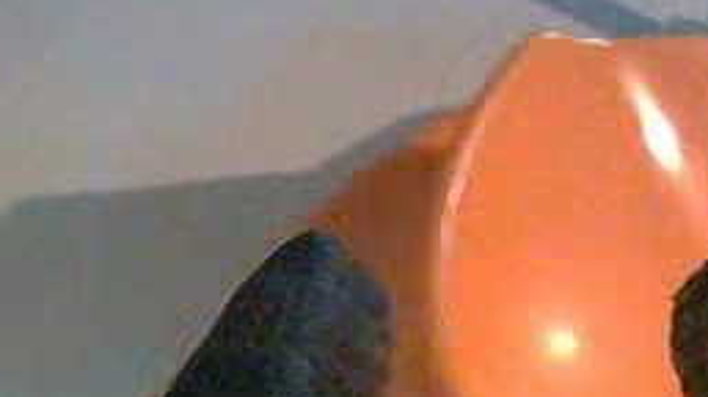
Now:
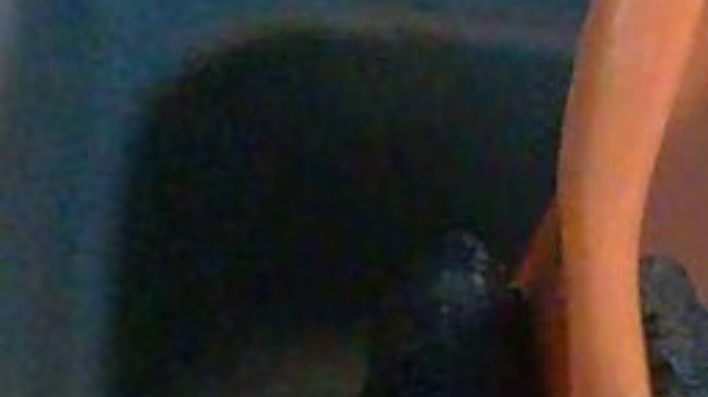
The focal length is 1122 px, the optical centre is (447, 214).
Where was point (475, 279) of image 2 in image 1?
on the gripper
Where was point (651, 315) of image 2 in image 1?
on the gripper
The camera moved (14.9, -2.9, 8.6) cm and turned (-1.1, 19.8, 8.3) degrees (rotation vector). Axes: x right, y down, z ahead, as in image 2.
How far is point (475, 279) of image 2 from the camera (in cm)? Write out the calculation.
Match in image 1: it moves with the camera, so can't triangulate
Estimated depth ≈ 8.1 cm
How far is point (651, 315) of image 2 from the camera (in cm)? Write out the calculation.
Match in image 1: it moves with the camera, so can't triangulate
Estimated depth ≈ 7.5 cm
